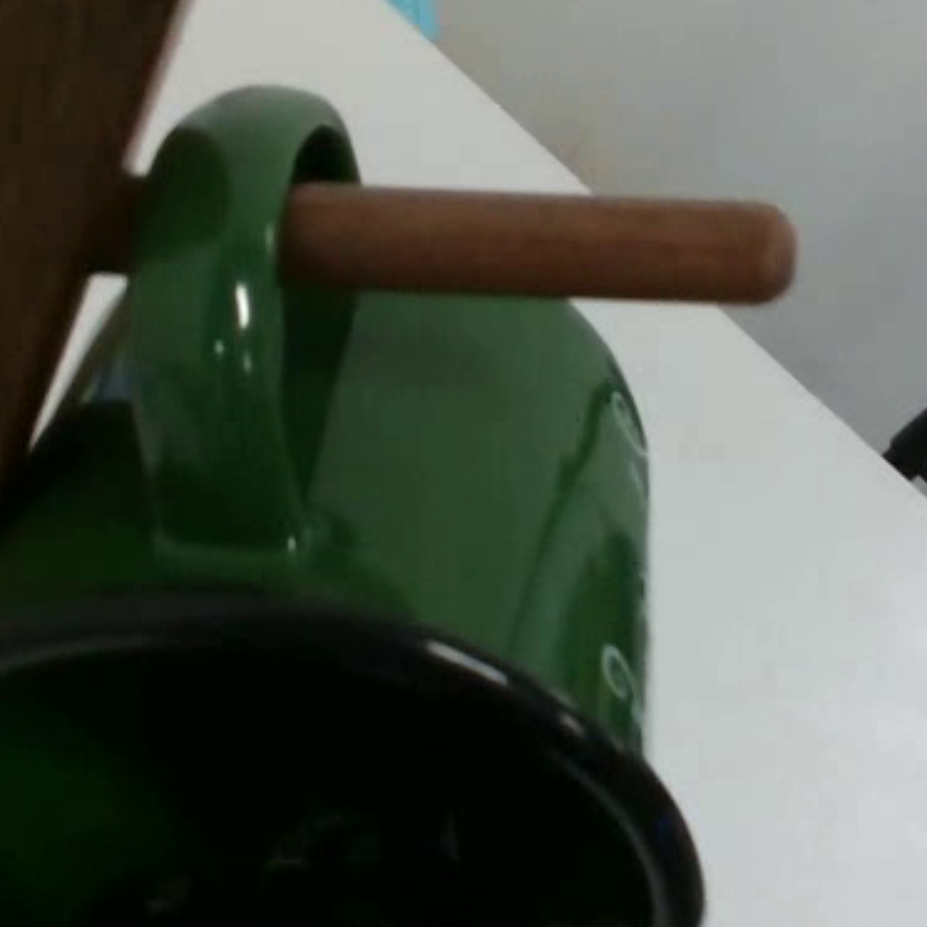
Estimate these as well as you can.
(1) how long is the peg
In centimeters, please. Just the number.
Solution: 4.8
